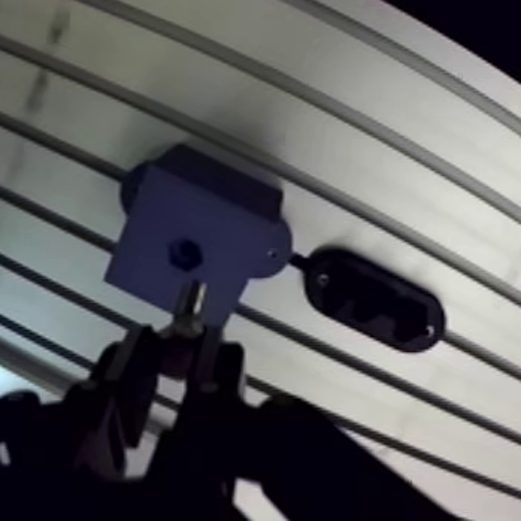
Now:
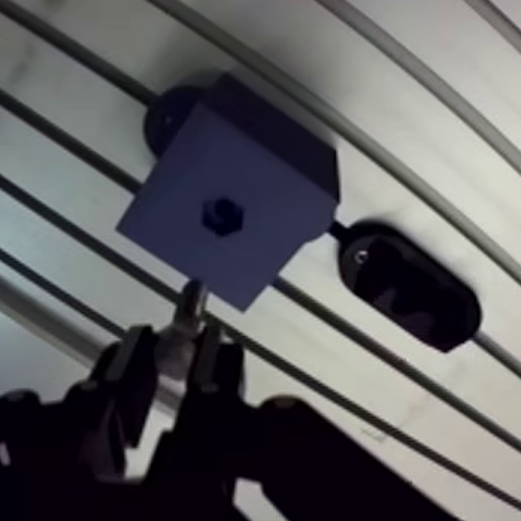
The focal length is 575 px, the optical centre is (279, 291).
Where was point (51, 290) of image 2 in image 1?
[67, 356]
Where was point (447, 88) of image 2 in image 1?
[366, 119]
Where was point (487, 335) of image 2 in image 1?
[456, 333]
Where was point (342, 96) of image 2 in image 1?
[279, 144]
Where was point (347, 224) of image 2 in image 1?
[305, 254]
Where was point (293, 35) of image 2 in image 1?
[227, 101]
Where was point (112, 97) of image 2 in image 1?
[92, 179]
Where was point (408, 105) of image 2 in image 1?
[335, 140]
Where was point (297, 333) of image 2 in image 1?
[285, 361]
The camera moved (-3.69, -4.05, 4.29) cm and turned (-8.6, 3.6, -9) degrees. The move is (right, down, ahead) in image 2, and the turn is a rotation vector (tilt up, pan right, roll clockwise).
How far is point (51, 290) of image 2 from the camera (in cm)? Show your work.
In image 1: (67, 356)
Lens distortion: too large to triangulate
Depth by eye ≈ 37.2 cm
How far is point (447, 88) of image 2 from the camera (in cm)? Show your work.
In image 1: (366, 119)
Lens distortion: too large to triangulate
Depth by eye ≈ 28.7 cm
